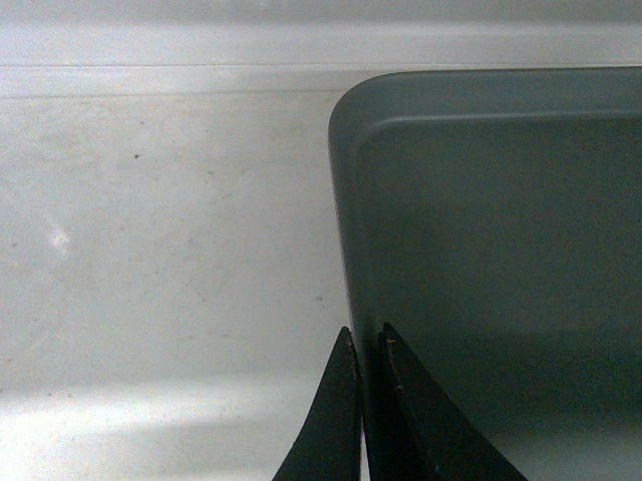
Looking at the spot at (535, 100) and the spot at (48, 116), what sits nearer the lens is the spot at (535, 100).
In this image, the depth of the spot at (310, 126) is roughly 0.282 m.
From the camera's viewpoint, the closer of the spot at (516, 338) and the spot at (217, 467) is the spot at (516, 338).
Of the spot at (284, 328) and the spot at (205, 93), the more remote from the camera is the spot at (205, 93).
